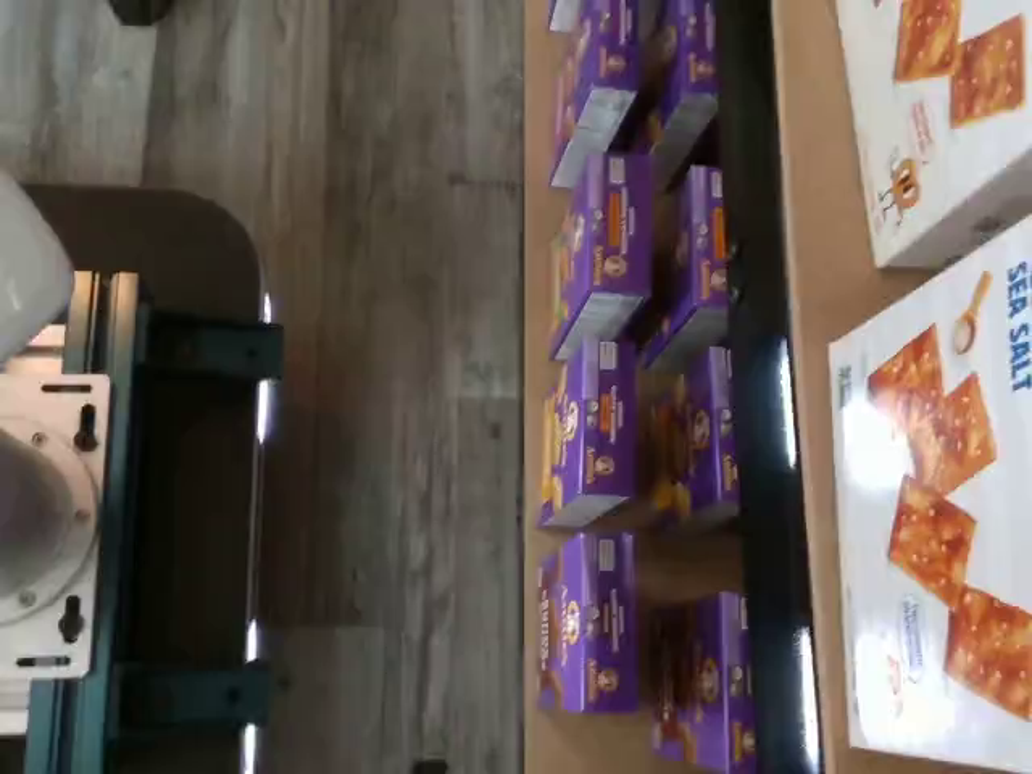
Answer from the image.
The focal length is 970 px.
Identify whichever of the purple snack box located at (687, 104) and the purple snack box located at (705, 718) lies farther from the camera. the purple snack box located at (687, 104)
